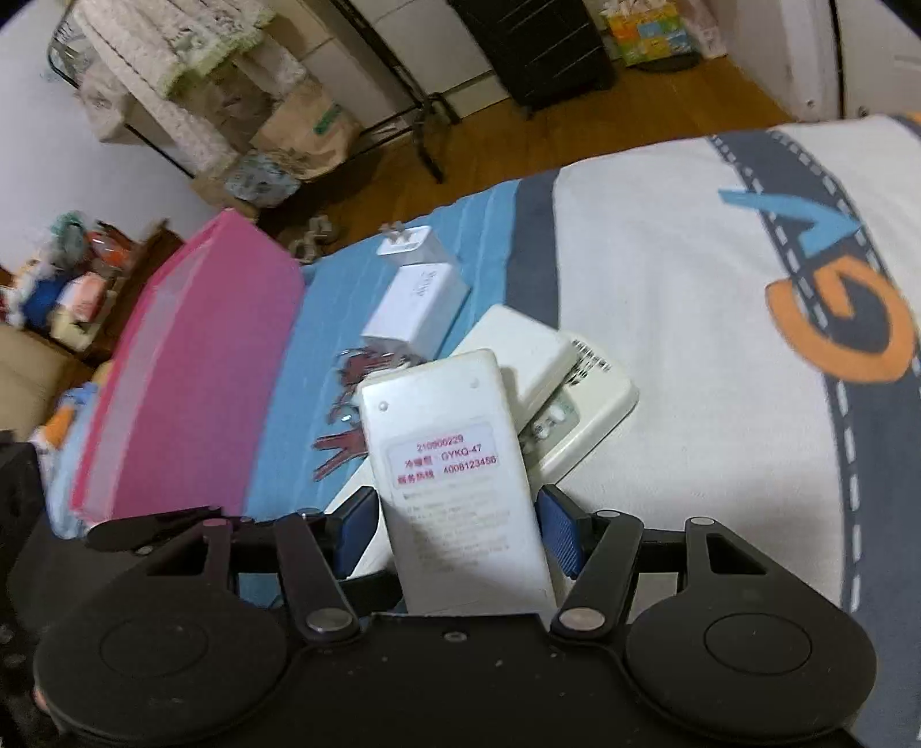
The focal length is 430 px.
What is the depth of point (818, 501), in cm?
10.7
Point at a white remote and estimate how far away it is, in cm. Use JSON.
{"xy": [596, 396], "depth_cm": 16.4}
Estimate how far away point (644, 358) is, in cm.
17.2
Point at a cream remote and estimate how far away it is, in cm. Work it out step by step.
Position in the image: (439, 432)
Edges: (383, 513), (526, 479)
Size in the image = sqrt((526 - 383)**2 + (513 - 479)**2) = 147 px
Physical size ~ 4.7 cm
Distance from the camera = focal length * physical size / size in the image = 430 * 4.7 / 147 = 13.7 cm
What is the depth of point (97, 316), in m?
0.853
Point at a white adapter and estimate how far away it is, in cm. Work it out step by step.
Position in the image: (410, 323)
Edges: (394, 353), (440, 263)
Size in the image = sqrt((440 - 394)**2 + (353 - 263)**2) = 101 px
Physical size ~ 6.0 cm
Distance from the camera = focal length * physical size / size in the image = 430 * 6.0 / 101 = 25.5 cm
